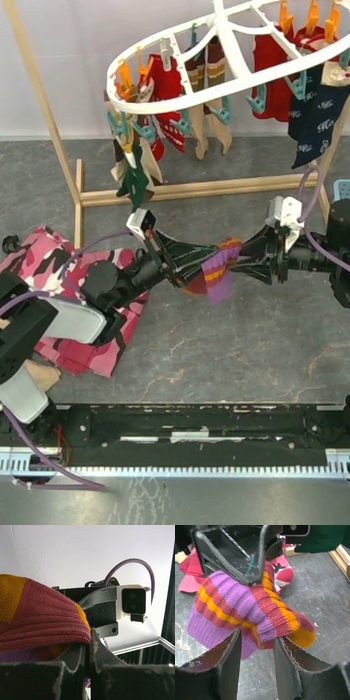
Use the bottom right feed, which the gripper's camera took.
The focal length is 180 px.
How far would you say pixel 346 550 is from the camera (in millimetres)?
543

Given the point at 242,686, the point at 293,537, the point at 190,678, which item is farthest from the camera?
the point at 242,686

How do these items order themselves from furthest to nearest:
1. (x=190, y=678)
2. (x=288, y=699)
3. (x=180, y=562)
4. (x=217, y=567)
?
(x=180, y=562) → (x=217, y=567) → (x=288, y=699) → (x=190, y=678)

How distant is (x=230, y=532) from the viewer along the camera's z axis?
0.562 ft

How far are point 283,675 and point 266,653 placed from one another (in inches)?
11.30

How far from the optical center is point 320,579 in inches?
18.85

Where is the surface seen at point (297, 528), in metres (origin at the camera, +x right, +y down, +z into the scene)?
(0.047, -0.113, 0.235)

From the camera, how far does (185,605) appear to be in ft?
1.385

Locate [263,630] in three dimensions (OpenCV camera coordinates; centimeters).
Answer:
(0.1, 1.2, 12.3)

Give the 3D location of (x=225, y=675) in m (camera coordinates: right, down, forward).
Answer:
(-0.016, 0.028, 0.077)

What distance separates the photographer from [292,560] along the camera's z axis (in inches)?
20.16

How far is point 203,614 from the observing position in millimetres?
154

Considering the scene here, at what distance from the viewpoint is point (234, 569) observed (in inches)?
5.30

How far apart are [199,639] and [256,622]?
0.252 feet

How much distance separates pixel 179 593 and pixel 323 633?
1.191 feet

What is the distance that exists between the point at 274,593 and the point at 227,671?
0.235 feet

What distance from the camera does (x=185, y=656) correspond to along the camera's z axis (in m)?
0.358

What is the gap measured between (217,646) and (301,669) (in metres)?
0.054

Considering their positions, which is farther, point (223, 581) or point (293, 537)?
point (293, 537)

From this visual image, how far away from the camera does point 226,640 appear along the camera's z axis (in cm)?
11.0

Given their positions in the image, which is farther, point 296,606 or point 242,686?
point 296,606

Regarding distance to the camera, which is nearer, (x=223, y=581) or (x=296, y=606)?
(x=223, y=581)

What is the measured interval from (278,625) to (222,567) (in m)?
0.069
